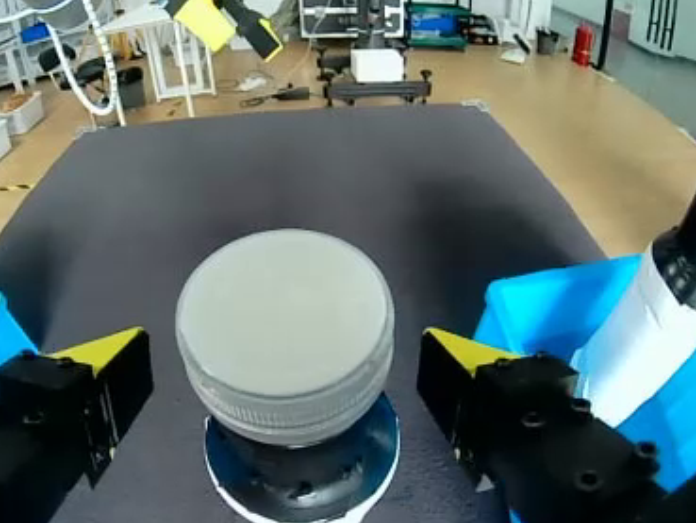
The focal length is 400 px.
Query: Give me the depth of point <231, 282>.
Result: 2.8 inches.
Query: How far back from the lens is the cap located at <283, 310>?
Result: 2.7 inches.
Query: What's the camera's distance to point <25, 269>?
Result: 12.4 inches.
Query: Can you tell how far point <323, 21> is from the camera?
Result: 114.7 inches.
